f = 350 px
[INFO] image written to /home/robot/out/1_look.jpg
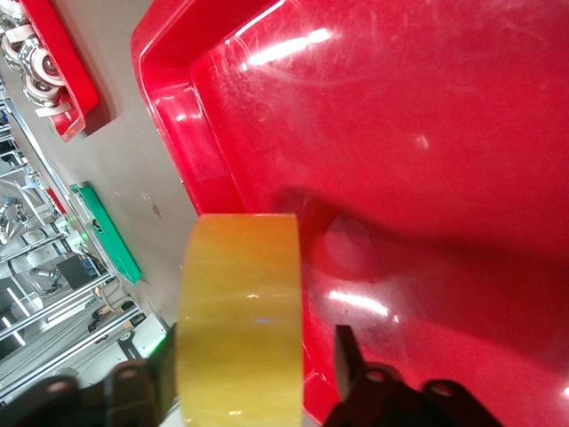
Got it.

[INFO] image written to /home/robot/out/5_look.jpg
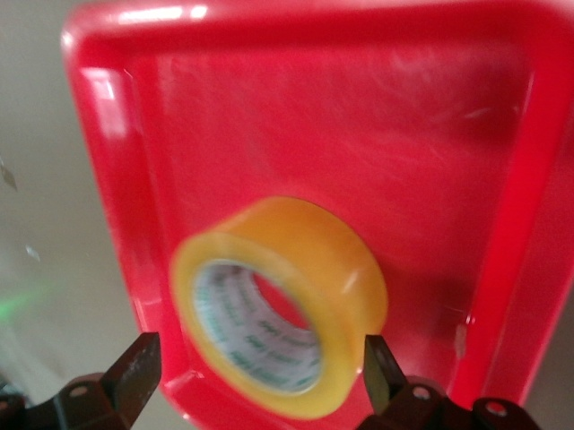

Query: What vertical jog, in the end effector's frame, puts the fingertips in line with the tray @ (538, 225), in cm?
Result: up: 6.2 cm
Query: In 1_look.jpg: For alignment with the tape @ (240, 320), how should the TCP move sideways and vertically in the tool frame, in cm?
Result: left: 0.7 cm; up: 2.5 cm
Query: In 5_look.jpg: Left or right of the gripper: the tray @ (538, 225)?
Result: right
